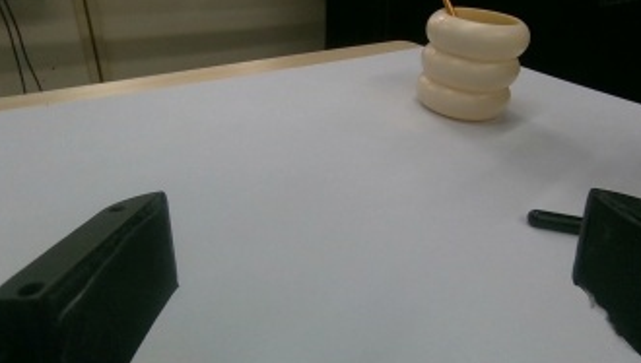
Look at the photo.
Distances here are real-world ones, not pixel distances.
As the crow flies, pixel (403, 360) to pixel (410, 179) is 165 mm.
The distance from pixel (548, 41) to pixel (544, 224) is 908 mm.
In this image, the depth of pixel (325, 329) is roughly 210 mm.
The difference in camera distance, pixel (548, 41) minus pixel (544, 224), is 722 mm.
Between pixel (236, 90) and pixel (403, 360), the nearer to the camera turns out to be pixel (403, 360).
